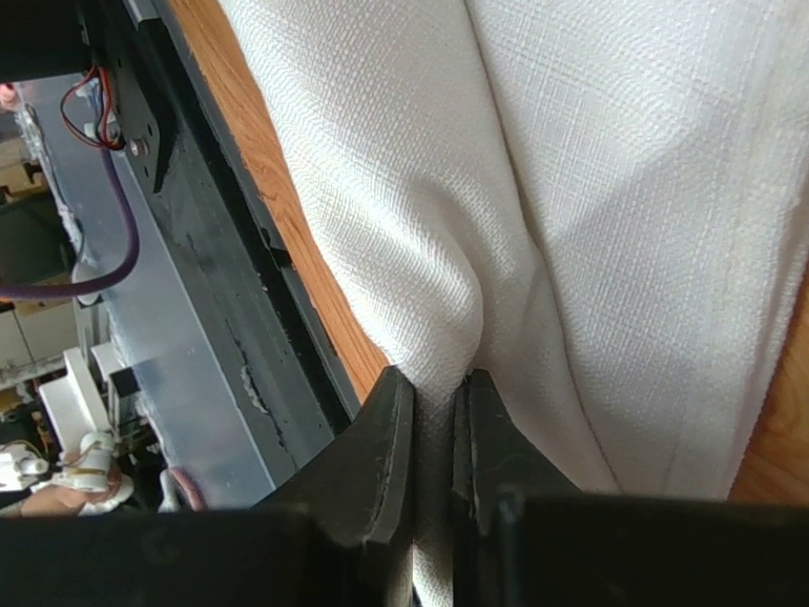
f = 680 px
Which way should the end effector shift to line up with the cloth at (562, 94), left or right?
Right.

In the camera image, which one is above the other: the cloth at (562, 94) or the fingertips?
The cloth at (562, 94).

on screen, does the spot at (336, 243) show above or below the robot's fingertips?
Above.

